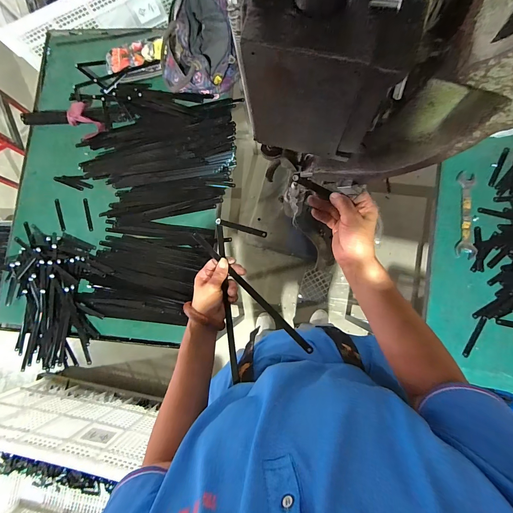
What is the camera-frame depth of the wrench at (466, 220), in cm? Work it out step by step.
Opposite edges: (466, 171), (466, 256)
Actual size across the view: about 19.1 cm
Size in pixels = 256 - 171 = 85 px
Focal length: about 270 px
Distance from the camera = focal length * actual size / size in pixels = 270 * 19.1 / 85 = 60.7 cm
